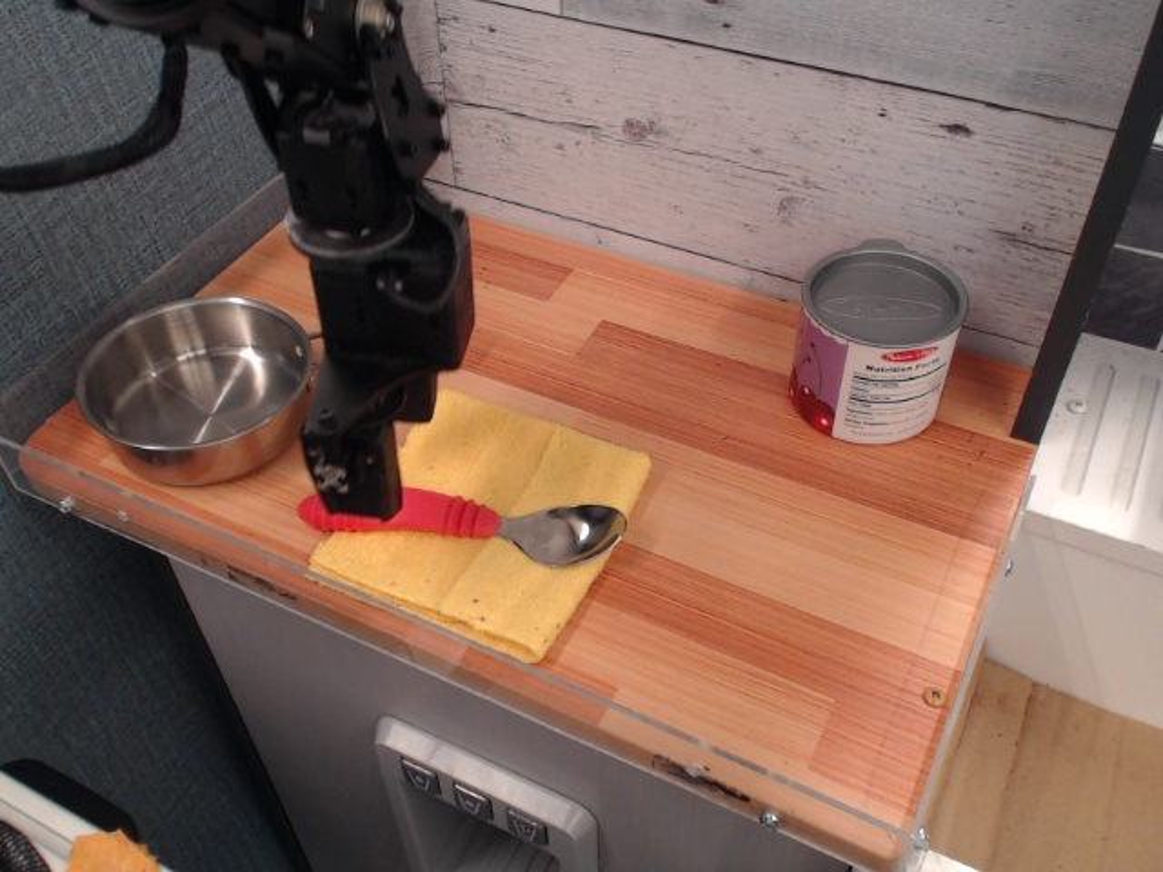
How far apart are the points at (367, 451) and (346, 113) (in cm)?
10.7
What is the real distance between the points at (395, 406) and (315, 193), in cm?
12.5
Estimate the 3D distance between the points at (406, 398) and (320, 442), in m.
0.08
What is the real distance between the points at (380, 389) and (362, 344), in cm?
2.0
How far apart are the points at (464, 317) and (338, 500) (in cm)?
8.3
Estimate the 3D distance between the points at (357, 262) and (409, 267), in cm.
1.6
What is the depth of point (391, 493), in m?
0.38
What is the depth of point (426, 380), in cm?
43.0
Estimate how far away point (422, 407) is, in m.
0.44
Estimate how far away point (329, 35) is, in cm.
27.9
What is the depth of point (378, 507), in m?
0.40
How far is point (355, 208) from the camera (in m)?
0.33
